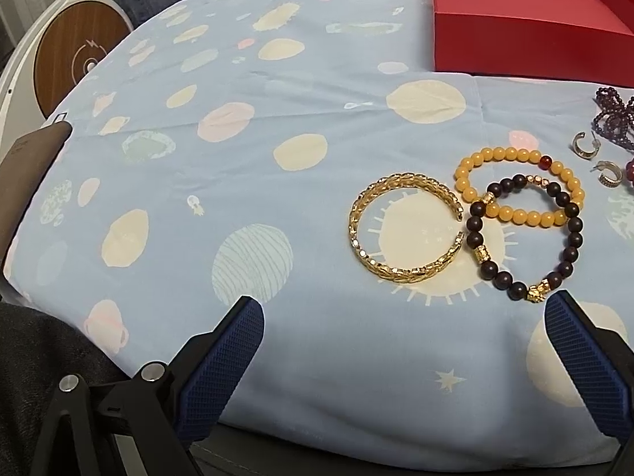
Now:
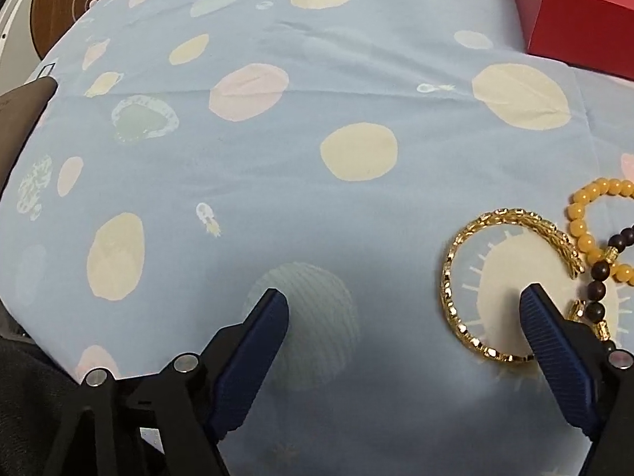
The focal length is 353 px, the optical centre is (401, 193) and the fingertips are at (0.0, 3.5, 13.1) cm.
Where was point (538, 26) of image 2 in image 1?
[438, 47]
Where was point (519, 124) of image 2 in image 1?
[419, 120]
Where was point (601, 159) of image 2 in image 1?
[490, 136]
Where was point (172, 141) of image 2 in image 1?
[169, 158]
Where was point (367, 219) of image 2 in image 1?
[302, 193]
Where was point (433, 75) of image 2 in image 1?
[357, 96]
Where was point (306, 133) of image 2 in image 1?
[264, 144]
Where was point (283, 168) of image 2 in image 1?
[247, 168]
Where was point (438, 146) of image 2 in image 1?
[355, 142]
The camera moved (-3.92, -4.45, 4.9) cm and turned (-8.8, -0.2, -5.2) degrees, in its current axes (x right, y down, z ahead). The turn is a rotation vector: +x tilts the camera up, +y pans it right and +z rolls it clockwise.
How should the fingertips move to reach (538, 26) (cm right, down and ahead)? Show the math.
In image 1: (438, 47)
Lens distortion: too large to triangulate
Estimated depth ~ 17.1 cm
Right of the camera ~ 7.7 cm
Down from the camera ~ -9.4 cm
From the fingertips = (right, down, depth) - fingertips = (7.7, -9.4, 17.1) - (0.0, 3.5, 13.1) = (7.7, -12.9, 4.0) cm
Is that point where the fingertips would close? no
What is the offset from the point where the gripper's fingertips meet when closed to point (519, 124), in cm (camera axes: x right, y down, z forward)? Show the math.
In image 1: (419, 120)
Lens distortion: small
With the camera's turn undone = (419, 120) rotated by (8.8, 0.2, 5.2) degrees = (430, 63)
Parallax in x = 430 - 519 = -89 px
Pixels from centre = 430 - 401 = 29 px
Depth = (focal length * move right - pixels from centre * move ahead) / parallax = (353 * (-3.92) - 29 * 4.9) / (-89) = (-1383.76 - 142.1) / (-89) = -1525.86 / (-89) = 17.1 cm
Right of the camera ~ 6.0 cm
Down from the camera ~ -3.5 cm
From the fingertips = (right, down, depth) - fingertips = (6.0, -3.5, 17.1) - (0.0, 3.5, 13.1) = (6.0, -7.0, 4.0) cm
Is that point where the fingertips would close? no
